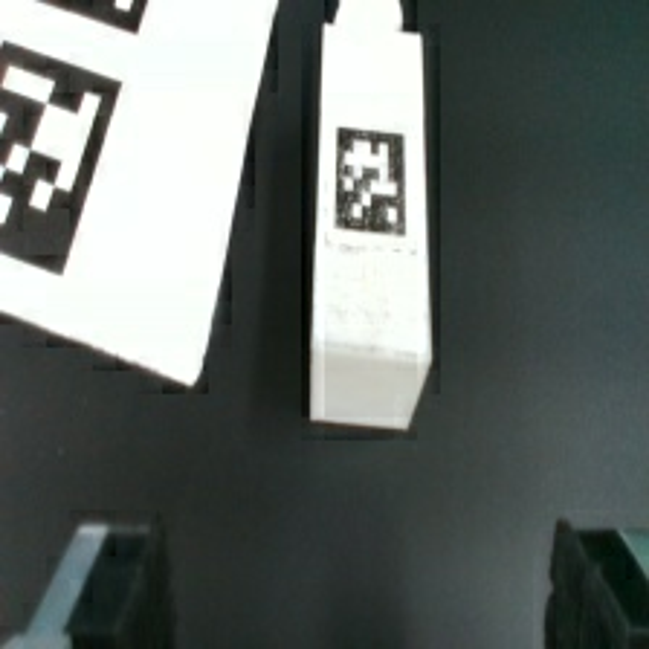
est. distance the white leg at (378, 262) to the spot at pixel (270, 323) = 1.7 inches
the white leg at (378, 262) distance from lens = 4.8 inches
estimated depth of the spot at pixel (270, 323) = 5.9 inches
depth reading for the spot at pixel (172, 279) = 6.0 inches
range offset the spot at pixel (615, 117) behind the spot at pixel (450, 305) = 1.0 inches
nearer of the spot at pixel (328, 352) and the spot at pixel (175, 123) = The spot at pixel (328, 352)
